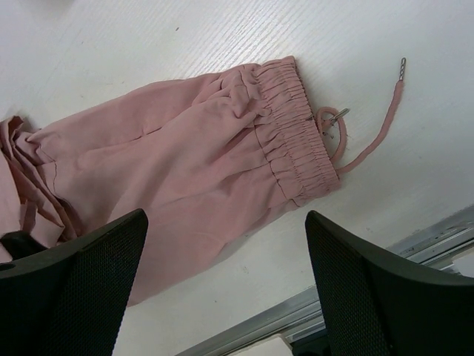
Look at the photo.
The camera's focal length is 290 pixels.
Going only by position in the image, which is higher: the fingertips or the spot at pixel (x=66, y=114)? The spot at pixel (x=66, y=114) is higher in the image.
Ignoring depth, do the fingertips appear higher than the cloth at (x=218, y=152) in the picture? No.
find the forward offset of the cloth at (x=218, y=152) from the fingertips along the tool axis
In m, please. 0.106 m forward.
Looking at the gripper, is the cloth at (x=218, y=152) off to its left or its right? Confirmed: left.
